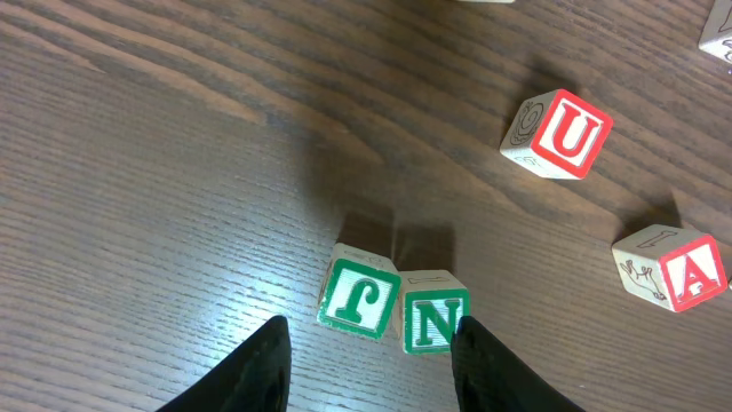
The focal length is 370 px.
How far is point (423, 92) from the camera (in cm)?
18.2
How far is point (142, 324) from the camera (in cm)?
17.9
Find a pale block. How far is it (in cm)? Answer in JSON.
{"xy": [710, 41], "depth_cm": 18.9}
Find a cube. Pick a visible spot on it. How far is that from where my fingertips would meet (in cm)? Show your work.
Where the fingertips would meet: at (364, 338), depth ~ 9.5 cm
Cube: at (361, 282), depth ~ 15.7 cm
Forward = object depth - fingertip depth = 15.7 - 9.5 = 6.2 cm
Right of the fingertips ~ -0.2 cm
Down from the fingertips ~ -0.2 cm
Total distance = sqrt(forward**2 + right**2 + down**2) = sqrt(6.2**2 + (-0.2)**2 + (-0.2)**2) = 6.2 cm
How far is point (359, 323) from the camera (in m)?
0.159
